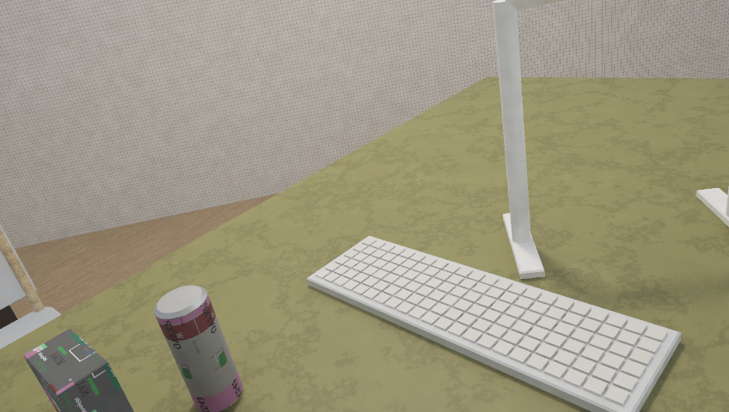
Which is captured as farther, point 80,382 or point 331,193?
point 331,193

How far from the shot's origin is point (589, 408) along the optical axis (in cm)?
48.0

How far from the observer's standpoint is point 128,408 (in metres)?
0.41

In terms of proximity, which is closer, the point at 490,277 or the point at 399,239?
the point at 490,277

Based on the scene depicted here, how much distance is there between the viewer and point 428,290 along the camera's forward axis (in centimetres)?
66.3

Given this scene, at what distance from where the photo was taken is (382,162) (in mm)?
1125

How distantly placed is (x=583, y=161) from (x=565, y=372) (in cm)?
53.4

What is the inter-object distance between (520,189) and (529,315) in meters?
0.18

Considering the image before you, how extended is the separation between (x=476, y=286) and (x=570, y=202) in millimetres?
272

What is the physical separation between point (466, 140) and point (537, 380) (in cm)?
71.1

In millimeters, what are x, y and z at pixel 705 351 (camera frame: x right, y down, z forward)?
(330, 141, 518)

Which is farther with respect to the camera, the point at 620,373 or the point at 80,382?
the point at 620,373

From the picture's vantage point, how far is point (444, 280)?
678 mm

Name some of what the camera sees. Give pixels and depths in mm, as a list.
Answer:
- keyboard [506,324]: 582 mm
- can [199,348]: 529 mm

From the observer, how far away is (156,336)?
2.352 ft

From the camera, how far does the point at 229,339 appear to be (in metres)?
0.68

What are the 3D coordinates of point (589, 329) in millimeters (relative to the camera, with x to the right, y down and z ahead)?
(231, 127, 551)

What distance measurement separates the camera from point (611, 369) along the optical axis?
49.9 cm
